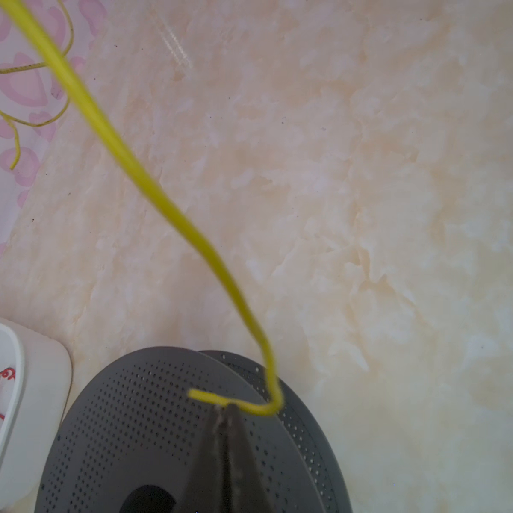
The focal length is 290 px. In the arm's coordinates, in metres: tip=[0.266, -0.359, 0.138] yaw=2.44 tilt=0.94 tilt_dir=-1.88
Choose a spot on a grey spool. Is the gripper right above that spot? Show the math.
Grey spool: pixel (134, 426)
Spot straight below the gripper: (304, 397)
Gap right in the picture ≈ -0.093 m
Gap up in the picture ≈ -0.015 m
Picture right, in the arm's axes = (cos(yaw), sin(yaw)) = (cos(2.44), sin(2.44)) = (-0.764, 0.645)
Picture up, in the arm's axes = (-sin(yaw), cos(yaw)) = (-0.645, -0.764)
Move = gap right * picture right + gap up * picture up = -0.093 * (-0.764, 0.645) + (-0.015) * (-0.645, -0.764) = (0.081, -0.049) m
Goal = tip + move = (0.266, -0.359) + (0.081, -0.049) = (0.347, -0.408) m
Length of the move = sqrt(0.081^2 + (-0.049)^2) = 0.095 m
Lined up (within 0.02 m)? 0.095 >= 0.02, so no
